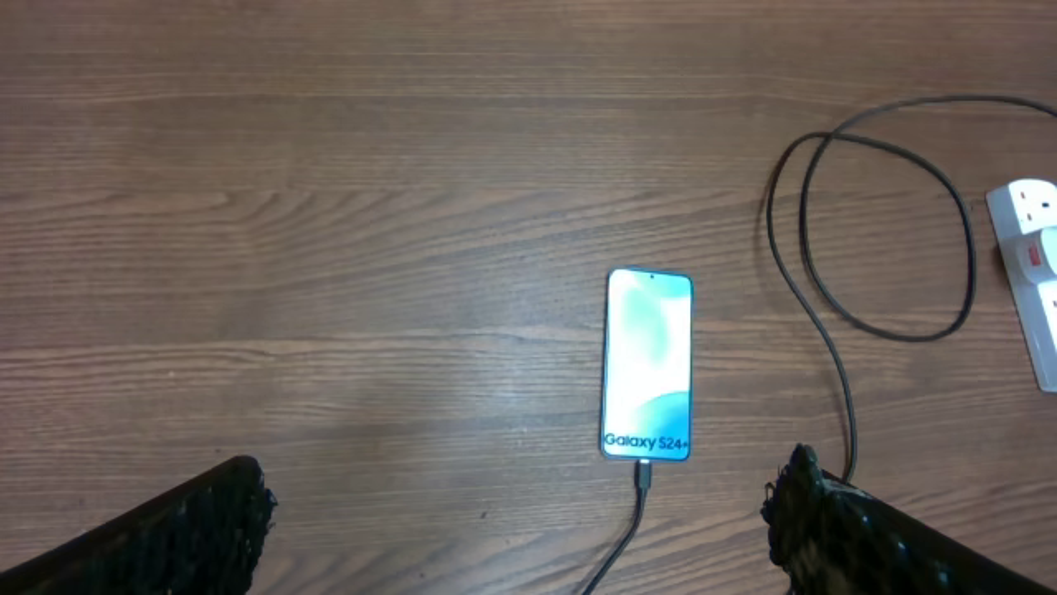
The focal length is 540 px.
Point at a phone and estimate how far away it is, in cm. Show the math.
Position in the image: (648, 385)
Edge pixels: (644, 459), (653, 271)
Size in pixels = √((653 − 644)² + (459 − 271)²) = 188 px
Real size ≈ 15.8 cm
Depth = focal length × real size ÷ size in pixels = 540 × 15.8 ÷ 188 = 45.4 cm
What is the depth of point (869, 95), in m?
0.554
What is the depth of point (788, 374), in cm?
47.7
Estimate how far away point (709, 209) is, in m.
0.498
